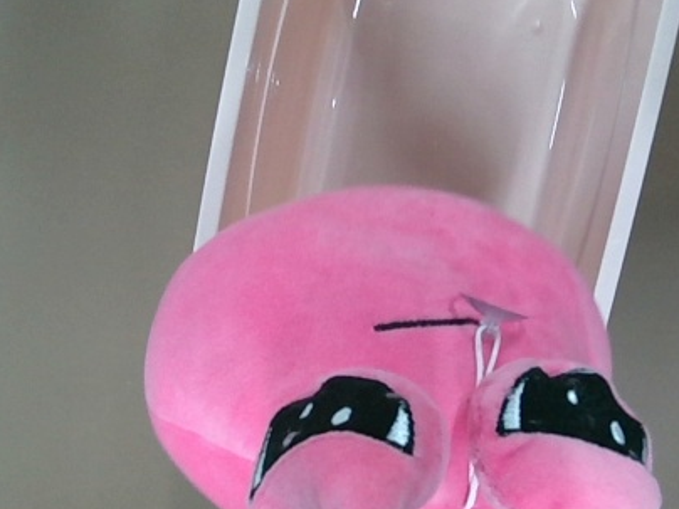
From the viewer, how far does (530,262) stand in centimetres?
22.0

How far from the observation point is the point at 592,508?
14.7cm

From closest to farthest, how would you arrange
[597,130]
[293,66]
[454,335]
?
1. [454,335]
2. [597,130]
3. [293,66]

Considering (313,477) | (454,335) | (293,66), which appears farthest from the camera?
(293,66)

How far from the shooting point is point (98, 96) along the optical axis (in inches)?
20.94

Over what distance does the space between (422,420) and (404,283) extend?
0.060m

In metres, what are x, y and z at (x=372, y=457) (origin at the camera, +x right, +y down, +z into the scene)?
(0.008, 0.049, 0.153)

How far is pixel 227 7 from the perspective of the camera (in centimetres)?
52.1

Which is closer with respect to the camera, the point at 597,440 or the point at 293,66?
the point at 597,440

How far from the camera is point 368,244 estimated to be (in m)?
0.228

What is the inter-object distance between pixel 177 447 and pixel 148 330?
0.315 meters

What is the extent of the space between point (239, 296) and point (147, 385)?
49mm

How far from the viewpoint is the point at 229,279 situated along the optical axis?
23.6 cm

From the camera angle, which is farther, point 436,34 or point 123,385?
point 123,385

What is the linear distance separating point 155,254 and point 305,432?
0.391m

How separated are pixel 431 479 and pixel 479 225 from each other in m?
0.105

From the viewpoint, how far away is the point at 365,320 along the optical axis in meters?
0.205

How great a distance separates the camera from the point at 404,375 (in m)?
0.188

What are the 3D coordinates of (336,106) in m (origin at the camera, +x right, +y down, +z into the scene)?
(-0.001, -0.110, 0.503)

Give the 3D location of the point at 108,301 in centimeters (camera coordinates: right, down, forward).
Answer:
(-18.1, 3.8, 53.1)

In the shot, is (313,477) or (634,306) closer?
(313,477)

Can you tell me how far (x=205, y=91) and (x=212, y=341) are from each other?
0.341 meters

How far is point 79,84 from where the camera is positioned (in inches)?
21.00
